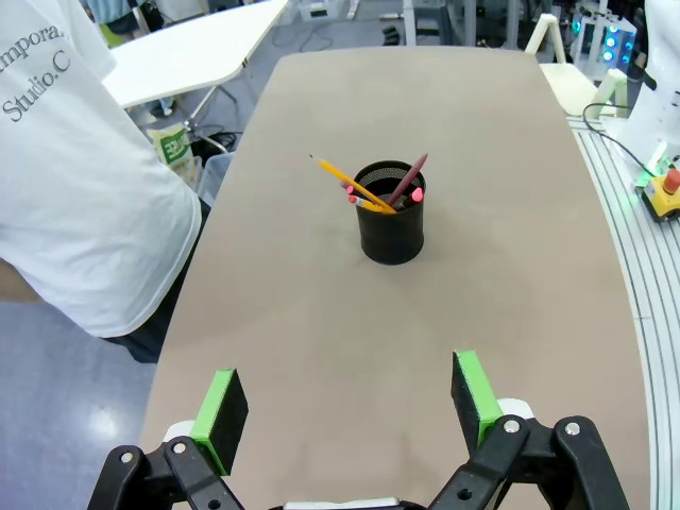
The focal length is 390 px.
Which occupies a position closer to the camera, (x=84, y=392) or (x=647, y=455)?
(x=647, y=455)

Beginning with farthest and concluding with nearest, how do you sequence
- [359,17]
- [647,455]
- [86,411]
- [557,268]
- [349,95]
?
1. [359,17]
2. [86,411]
3. [349,95]
4. [557,268]
5. [647,455]

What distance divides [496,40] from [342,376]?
2706mm

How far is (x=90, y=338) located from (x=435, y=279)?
1.815m

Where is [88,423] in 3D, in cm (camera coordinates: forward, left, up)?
(137.5, 114.1, -73.0)

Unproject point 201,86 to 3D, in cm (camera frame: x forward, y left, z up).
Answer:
(85.2, 34.8, 43.7)

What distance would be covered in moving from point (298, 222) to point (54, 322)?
1.965 meters

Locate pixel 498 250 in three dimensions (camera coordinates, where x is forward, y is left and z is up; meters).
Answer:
(0.470, -0.203, 0.015)

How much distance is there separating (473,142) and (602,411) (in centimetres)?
44.1

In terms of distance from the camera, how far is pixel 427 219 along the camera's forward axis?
0.513m

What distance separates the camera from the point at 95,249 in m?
0.518

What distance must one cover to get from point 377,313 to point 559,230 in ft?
0.908

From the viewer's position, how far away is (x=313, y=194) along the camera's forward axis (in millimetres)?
568

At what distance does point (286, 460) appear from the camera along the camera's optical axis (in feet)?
1.216

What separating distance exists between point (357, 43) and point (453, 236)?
2981 mm

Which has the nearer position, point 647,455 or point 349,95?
point 647,455

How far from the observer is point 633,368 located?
0.352 m

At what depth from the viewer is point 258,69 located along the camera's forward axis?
2.859m

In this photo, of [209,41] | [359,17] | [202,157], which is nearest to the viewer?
[209,41]

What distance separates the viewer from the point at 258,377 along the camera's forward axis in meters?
0.427

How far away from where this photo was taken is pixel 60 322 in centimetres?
170.8

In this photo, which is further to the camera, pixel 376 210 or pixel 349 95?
pixel 349 95

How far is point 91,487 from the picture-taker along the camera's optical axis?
1.213 metres
